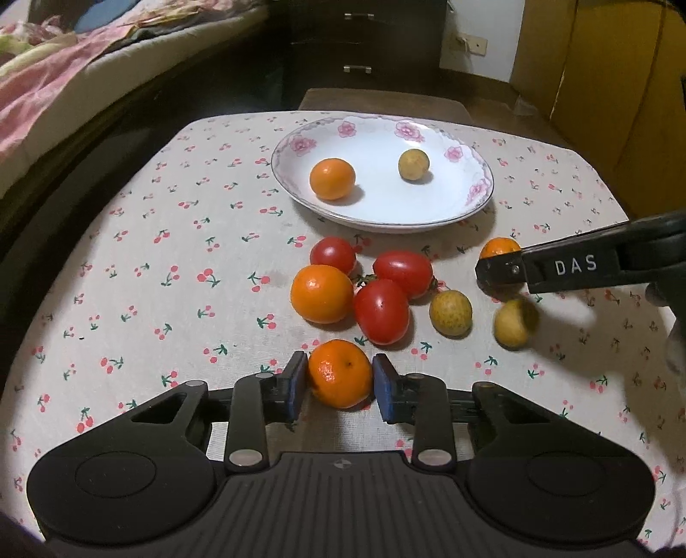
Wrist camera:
Q: What's the distance from my viewpoint to the surface at (468, 228)?
A. 53 cm B. 24 cm
A: B
Q: camera distance: the surface at (492, 74) less than the surface at (520, 308)?
A. Yes B. No
A: B
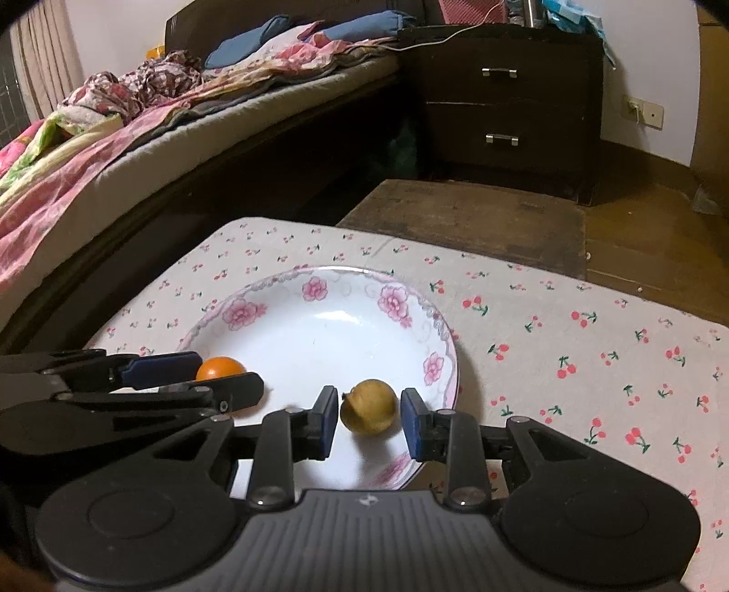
Q: What's the distance from my viewpoint to the surface at (316, 342)?
A. 11 cm B. 48 cm C. 23 cm
A: C
Q: camera distance: the surface at (114, 454) less than the surface at (171, 251)?
A. No B. Yes
A: B
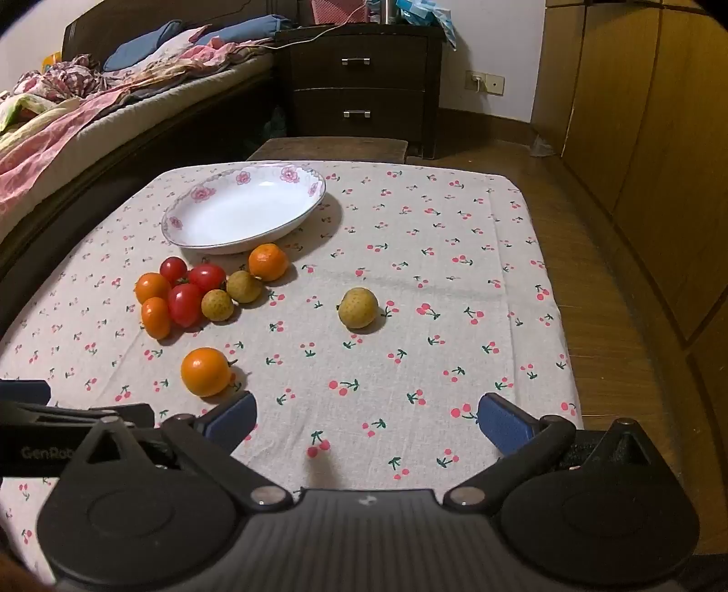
Q: What's the distance from my viewpoint to the surface at (411, 452)?
A. 19 cm B. 11 cm C. 6 cm
A: A
Q: camera distance: the surface at (363, 205) less than the surface at (163, 175)?
A. Yes B. No
A: A
